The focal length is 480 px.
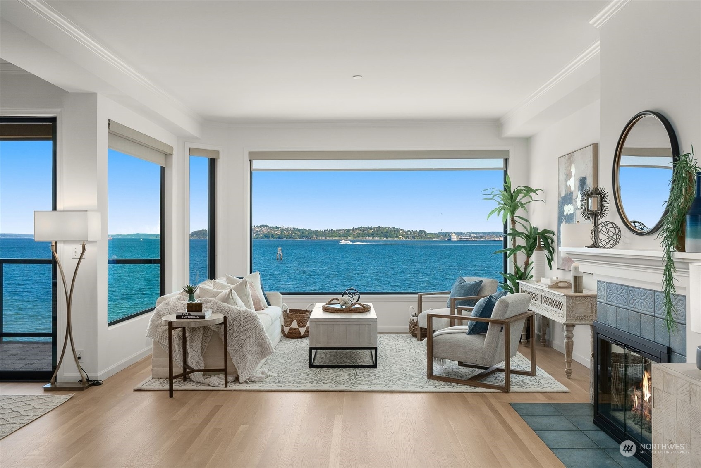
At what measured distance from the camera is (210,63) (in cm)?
430

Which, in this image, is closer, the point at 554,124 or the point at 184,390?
the point at 184,390

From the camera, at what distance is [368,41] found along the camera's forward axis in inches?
148

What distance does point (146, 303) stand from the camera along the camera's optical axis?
557 centimetres

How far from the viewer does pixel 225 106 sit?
5781 millimetres

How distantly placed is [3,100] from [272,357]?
3.60 meters

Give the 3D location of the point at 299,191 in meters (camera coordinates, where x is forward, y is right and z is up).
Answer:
(25.34, -2.73, 2.26)

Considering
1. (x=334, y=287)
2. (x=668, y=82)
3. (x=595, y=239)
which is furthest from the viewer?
(x=334, y=287)

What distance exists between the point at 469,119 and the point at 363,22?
3.43m

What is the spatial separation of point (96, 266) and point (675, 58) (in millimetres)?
4606

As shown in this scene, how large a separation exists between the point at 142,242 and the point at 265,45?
9.58ft

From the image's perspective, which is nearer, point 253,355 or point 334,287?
point 253,355

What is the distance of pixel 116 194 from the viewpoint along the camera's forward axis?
5.00 metres

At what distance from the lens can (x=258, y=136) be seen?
675 cm

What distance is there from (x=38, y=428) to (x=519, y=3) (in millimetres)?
4352

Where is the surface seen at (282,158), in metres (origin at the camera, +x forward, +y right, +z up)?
(6.78, -0.97, 1.08)

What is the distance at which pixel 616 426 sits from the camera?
123 inches

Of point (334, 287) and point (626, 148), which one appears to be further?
point (334, 287)

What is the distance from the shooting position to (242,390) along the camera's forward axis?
4090 millimetres

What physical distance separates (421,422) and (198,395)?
1881 mm

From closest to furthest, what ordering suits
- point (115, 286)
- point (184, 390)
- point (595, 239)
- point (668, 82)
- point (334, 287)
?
point (668, 82), point (595, 239), point (184, 390), point (115, 286), point (334, 287)

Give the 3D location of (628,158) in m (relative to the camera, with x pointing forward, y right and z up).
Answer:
(2.97, 1.74, 0.47)

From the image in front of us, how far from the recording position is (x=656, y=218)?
8.77ft
